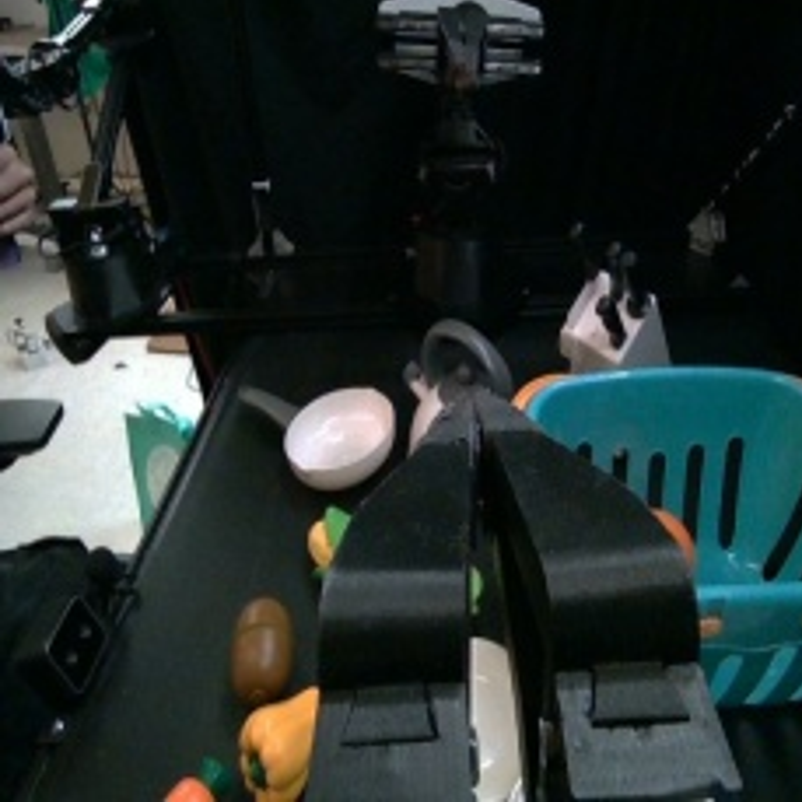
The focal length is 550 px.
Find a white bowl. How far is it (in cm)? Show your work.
Position in the image: (344, 439)
Edges: (289, 464), (392, 413)
Size in the image = √((392 − 289)² + (464 − 413)²) = 115 px
True size ≈ 11.5 cm
Depth = focal length × true size / size in the image = 550 × 11.5 / 115 = 55.0 cm
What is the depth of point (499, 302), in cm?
77.5
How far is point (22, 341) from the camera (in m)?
2.013
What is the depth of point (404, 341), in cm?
77.9
